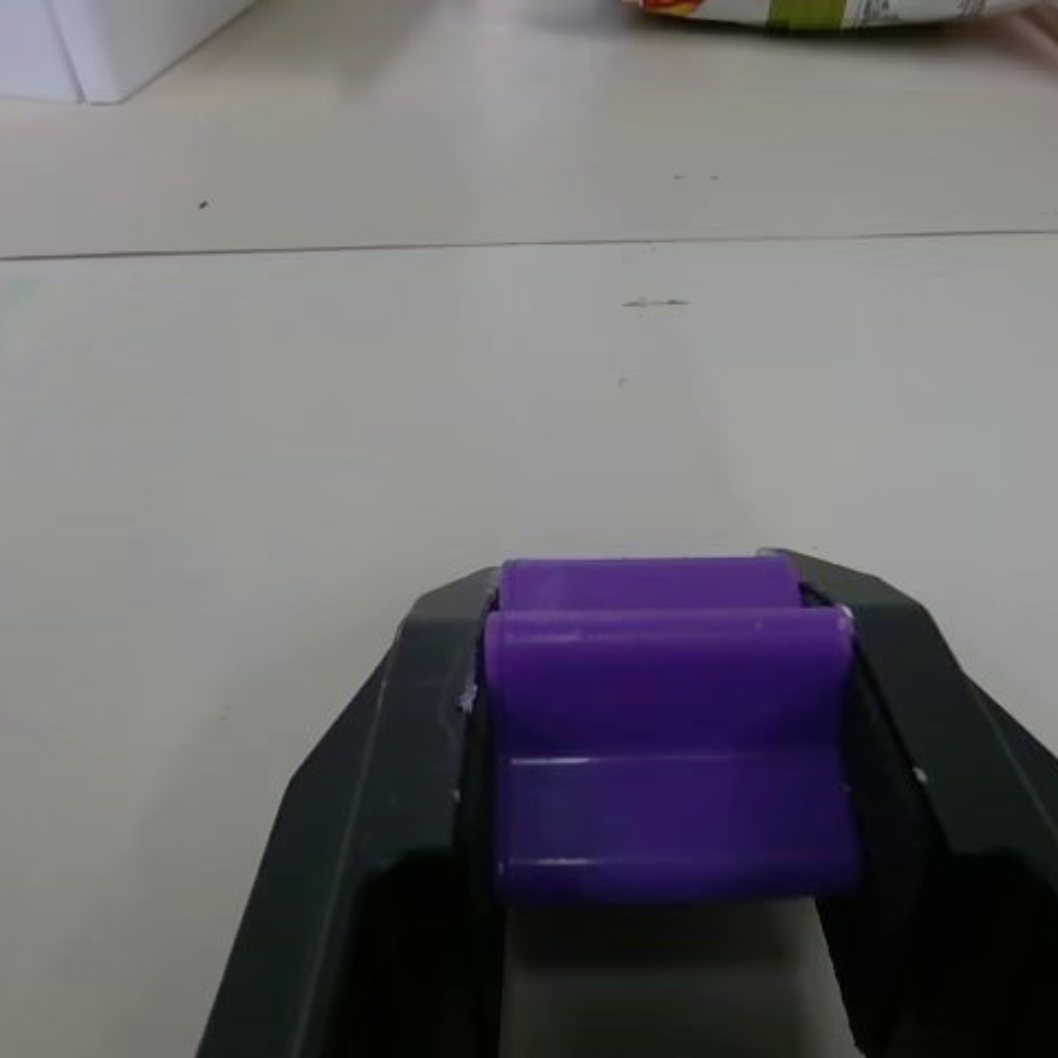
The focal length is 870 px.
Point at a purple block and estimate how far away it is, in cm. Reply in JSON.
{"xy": [666, 693], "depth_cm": 7.2}
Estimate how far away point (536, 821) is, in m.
0.071
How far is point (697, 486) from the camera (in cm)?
13.7
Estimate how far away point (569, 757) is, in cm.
7.4
